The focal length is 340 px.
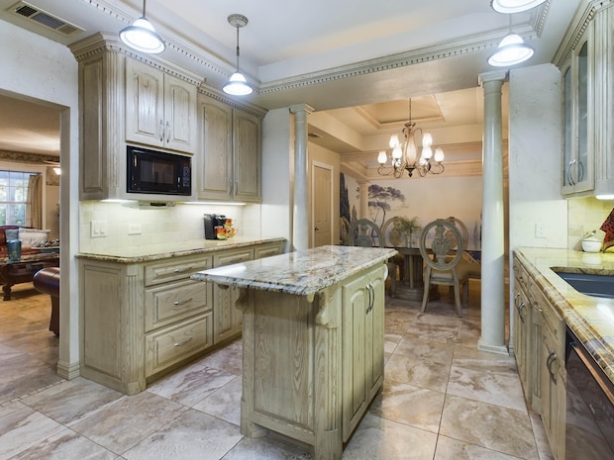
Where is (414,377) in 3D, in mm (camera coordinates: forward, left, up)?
(2514, -787, -1082)

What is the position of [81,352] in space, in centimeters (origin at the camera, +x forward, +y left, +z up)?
(252, 167, -91)

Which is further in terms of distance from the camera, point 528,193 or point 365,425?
point 528,193

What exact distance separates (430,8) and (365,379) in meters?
2.57

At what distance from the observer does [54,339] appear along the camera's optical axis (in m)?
3.25

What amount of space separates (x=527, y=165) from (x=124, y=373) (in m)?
3.40

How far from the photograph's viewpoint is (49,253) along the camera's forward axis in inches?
205

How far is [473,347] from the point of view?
306 cm

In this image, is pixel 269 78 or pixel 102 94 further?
pixel 269 78

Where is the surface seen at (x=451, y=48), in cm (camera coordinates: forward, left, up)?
(262, -110, 138)

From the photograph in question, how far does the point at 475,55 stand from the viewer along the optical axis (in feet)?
8.72

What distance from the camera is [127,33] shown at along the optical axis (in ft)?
6.05

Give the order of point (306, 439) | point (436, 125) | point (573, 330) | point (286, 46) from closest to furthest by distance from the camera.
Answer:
point (573, 330), point (306, 439), point (286, 46), point (436, 125)

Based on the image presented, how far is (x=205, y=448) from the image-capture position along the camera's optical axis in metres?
1.74

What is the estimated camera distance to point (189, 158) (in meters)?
3.04

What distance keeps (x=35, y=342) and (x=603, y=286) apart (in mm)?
4416

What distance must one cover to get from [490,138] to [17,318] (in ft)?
17.4

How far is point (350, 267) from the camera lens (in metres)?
1.65

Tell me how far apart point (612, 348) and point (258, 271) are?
1209 mm

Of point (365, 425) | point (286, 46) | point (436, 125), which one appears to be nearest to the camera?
point (365, 425)

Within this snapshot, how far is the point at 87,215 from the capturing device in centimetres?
256

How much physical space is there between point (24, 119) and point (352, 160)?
5.33 metres
